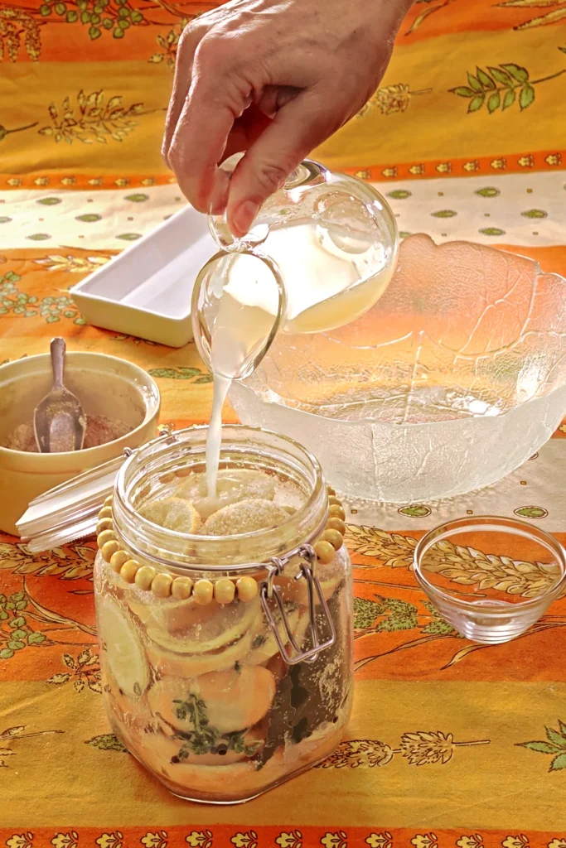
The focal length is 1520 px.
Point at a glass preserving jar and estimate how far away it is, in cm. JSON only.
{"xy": [224, 622], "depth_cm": 67.8}
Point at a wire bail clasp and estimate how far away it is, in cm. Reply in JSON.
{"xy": [313, 626], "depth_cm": 67.5}
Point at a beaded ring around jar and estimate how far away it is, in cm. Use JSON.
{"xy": [205, 586], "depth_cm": 66.7}
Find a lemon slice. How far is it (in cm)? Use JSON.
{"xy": [214, 699], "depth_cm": 67.5}
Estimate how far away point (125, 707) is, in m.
0.712
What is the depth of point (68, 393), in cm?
92.8
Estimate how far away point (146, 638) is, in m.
0.687
